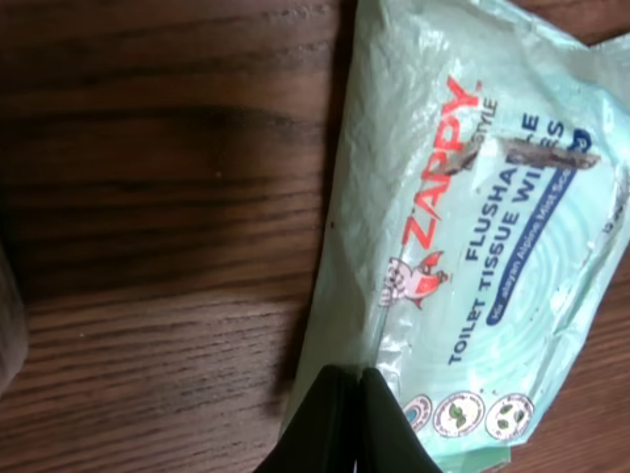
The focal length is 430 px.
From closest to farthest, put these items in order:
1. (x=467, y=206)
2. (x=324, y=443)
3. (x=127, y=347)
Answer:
(x=324, y=443) → (x=467, y=206) → (x=127, y=347)

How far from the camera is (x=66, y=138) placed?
8.7 cm

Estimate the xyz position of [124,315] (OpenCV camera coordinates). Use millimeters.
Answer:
(-44, 19, 103)

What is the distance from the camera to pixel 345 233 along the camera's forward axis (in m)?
0.09

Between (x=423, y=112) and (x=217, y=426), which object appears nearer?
(x=423, y=112)

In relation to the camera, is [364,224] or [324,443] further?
[364,224]

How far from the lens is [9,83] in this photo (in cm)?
8.2

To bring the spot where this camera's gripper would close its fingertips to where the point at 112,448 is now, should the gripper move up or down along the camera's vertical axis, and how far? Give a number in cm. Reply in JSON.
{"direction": "down", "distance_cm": 2.2}

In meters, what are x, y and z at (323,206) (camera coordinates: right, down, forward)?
(0.002, -0.007, 0.103)

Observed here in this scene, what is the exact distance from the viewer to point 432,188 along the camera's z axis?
0.08 m

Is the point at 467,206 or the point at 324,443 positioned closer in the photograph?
the point at 324,443

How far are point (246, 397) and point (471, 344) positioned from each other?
2.46 inches

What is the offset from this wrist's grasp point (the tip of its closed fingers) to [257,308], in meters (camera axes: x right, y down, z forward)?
(-0.021, -0.016, 0.015)

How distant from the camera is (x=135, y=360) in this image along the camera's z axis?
0.11 metres

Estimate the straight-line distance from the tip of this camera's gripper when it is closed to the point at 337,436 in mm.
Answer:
25

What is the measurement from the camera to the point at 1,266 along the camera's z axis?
0.09 m

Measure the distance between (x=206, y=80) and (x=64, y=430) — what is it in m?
0.09

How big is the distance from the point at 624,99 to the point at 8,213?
128 millimetres

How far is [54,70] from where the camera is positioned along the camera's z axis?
0.08 m

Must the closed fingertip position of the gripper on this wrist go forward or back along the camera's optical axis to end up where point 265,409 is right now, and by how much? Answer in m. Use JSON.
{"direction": "forward", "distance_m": 0.027}

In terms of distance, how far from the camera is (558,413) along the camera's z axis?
0.15 metres

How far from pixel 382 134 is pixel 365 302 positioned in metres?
0.03

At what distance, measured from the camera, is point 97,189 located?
0.09 meters

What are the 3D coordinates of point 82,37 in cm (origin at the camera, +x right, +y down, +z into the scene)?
(-4.3, -3.7, 8.2)

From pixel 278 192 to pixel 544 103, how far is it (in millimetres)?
58

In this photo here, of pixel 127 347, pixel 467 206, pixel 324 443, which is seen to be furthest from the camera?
pixel 127 347

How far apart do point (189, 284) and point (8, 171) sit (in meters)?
0.04
